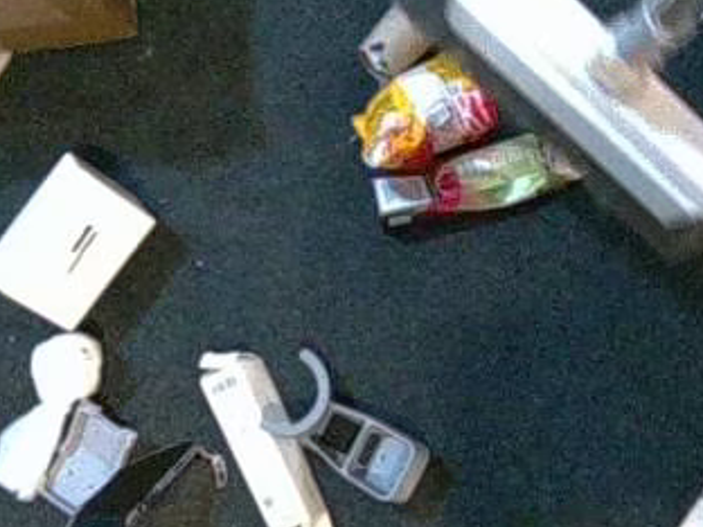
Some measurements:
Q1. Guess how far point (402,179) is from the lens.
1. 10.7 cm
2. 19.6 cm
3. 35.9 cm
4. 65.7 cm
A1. 4

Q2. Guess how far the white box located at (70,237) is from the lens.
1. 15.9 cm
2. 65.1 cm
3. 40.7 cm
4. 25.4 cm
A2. 2

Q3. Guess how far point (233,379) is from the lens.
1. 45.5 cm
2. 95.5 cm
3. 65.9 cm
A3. 3

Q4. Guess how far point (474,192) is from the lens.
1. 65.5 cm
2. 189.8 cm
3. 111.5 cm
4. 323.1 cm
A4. 1

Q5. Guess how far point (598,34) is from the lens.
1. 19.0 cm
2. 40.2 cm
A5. 2

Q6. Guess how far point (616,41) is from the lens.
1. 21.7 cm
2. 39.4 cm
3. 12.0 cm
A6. 2

